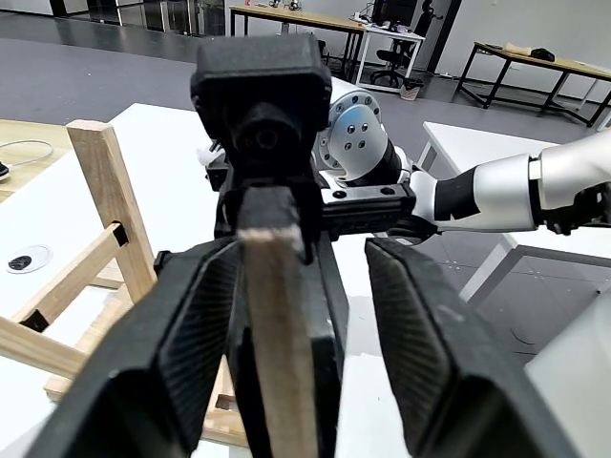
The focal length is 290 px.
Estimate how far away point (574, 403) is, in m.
0.195
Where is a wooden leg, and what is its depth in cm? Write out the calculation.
Pixel: (94, 138)
Opposite edges: (99, 213), (135, 199)
Size in the image = √((135 - 99)² + (213 - 199)²) = 39 px
Real size ≈ 3.8 cm
Distance from the camera = focal length × real size / size in the image = 290 × 3.8 / 39 = 28.3 cm
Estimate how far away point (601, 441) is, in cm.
18.2
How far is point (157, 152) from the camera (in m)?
0.705
